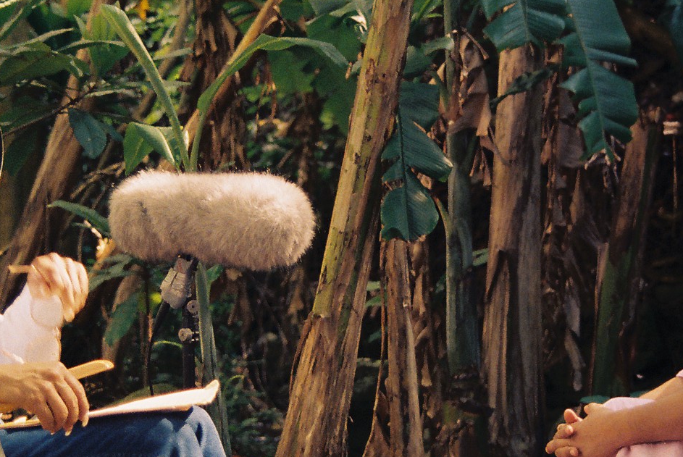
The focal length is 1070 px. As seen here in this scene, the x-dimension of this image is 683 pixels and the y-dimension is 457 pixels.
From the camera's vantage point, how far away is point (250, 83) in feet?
16.1

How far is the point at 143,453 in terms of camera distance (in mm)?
1747

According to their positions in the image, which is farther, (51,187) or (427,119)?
(51,187)

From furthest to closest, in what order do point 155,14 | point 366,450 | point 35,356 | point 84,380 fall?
point 155,14 > point 84,380 > point 366,450 > point 35,356

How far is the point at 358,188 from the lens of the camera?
3193 mm

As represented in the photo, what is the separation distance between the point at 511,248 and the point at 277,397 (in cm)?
231

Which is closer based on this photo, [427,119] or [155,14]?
[427,119]

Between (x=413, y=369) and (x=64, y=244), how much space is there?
181 centimetres

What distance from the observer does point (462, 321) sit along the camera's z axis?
3.88m

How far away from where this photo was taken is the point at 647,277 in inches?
223

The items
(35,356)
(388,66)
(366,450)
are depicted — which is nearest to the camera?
(35,356)

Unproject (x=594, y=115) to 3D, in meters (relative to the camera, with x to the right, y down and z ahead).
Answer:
(0.69, -0.31, 2.95)

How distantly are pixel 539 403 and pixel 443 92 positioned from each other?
49.3 inches

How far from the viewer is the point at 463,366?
3893 millimetres

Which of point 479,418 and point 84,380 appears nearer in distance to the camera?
point 479,418

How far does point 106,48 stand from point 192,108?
15.7 inches

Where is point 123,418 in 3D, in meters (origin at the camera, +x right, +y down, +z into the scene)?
(-0.36, 0.32, 1.77)

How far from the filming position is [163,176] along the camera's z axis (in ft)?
7.94

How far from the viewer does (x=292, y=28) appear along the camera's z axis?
3.85 metres

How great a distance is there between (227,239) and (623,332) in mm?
2379

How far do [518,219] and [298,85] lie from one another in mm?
968

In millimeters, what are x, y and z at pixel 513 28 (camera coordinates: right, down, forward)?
(463, -535, 2903)

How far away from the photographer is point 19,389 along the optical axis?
1589 millimetres
